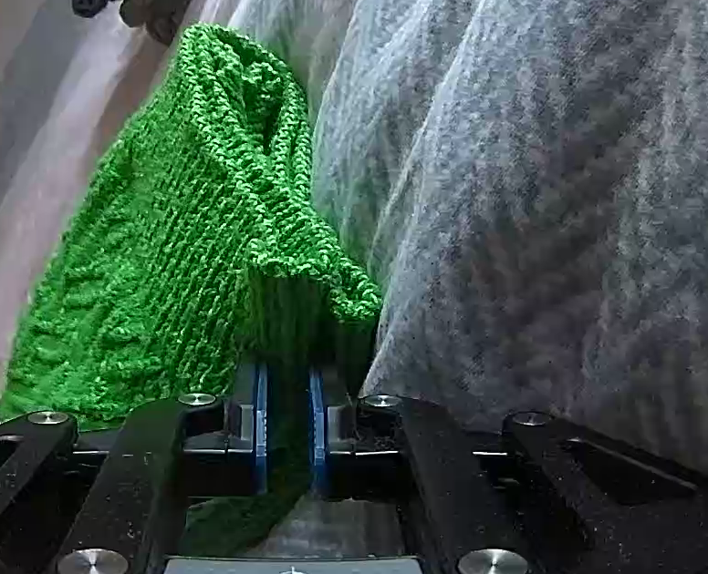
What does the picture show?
A gripper with blue-lined fingers is in front of a bright green knitted item, with draped grey cloth to the right.
Let me know the depth of the point at (x=659, y=33).
9.0 cm
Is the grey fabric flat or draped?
The grey fabric is draped in loose folds.
camera-to-point at (x=244, y=15) minus camera-to-point at (x=156, y=209)?
11.0 cm
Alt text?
A black robot gripper close to a green knitted item beside grey fabric.
How far off is the green knit at (x=183, y=251) from whoever took this picture?
17.5 cm
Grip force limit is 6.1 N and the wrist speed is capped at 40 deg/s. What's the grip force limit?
6.1 N
